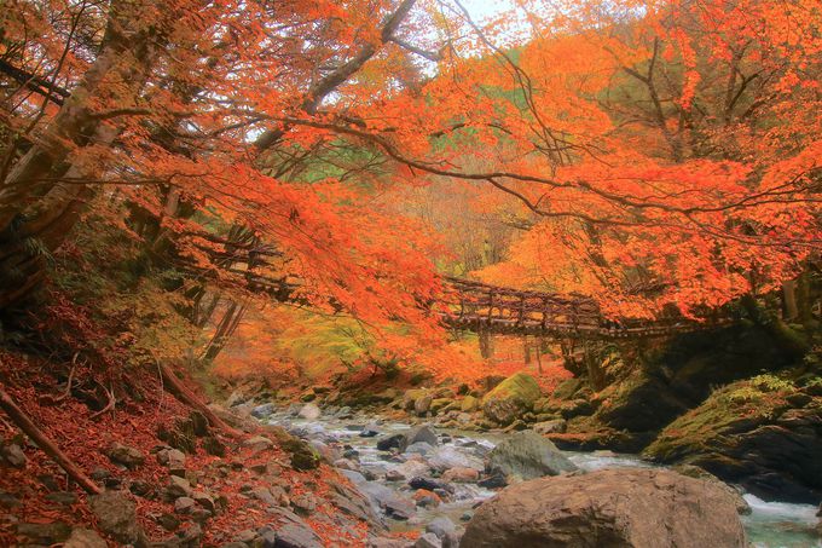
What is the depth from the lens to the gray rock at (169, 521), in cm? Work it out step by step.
Edges: (156, 522), (179, 522)
True size across the line of sight ≈ 14.6 cm
Apparent size = 179 - 156 = 23 px
Focal length ≈ 510 px
Depth = focal length · true size / apparent size = 510 · 14.6 / 23 = 323.7 cm
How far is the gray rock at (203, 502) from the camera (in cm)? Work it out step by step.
Edges: (192, 490), (216, 508)
True size across the line of sight ≈ 21.4 cm
Apparent size = √((216 - 192)² + (508 - 490)²) = 30 px
Depth = focal length · true size / apparent size = 510 · 21.4 / 30 = 363.8 cm
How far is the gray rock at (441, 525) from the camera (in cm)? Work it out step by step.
Edges: (425, 526), (456, 526)
True size across the line of sight ≈ 33.3 cm
Apparent size = 456 - 425 = 31 px
Depth = focal length · true size / apparent size = 510 · 33.3 / 31 = 547.8 cm
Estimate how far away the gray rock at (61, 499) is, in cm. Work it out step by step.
Edges: (46, 498), (77, 498)
True size across the line of sight ≈ 16.7 cm
Apparent size = 77 - 46 = 31 px
Depth = focal length · true size / apparent size = 510 · 16.7 / 31 = 274.7 cm
